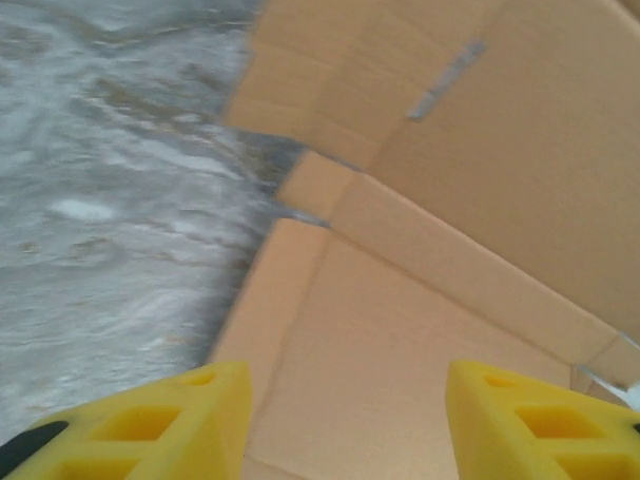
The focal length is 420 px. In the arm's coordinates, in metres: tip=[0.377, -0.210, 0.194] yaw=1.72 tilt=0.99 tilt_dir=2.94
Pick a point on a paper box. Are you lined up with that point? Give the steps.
Paper box: pixel (443, 291)
Where the gripper would land if lowered straight down: (205, 411)
Gap right in the image ≈ 0.179 m
Gap up in the image ≈ 0.095 m
Image right, in the arm's axes = (cos(yaw), sin(yaw)) = (cos(1.72), sin(1.72)) = (-0.149, 0.989)
Image up, in the arm's axes = (-sin(yaw), cos(yaw)) = (-0.989, -0.149)
Move = gap right × image right + gap up × image up = 0.179 × (-0.149, 0.989) + 0.095 × (-0.989, -0.149) = (-0.121, 0.163) m
Goal = tip + move = (0.377, -0.210) + (-0.121, 0.163) = (0.256, -0.047) m
Length of the move = √((-0.121)² + 0.163²) = 0.203 m
Lined up (within 0.02 m)? 0.203 ≥ 0.02, so no
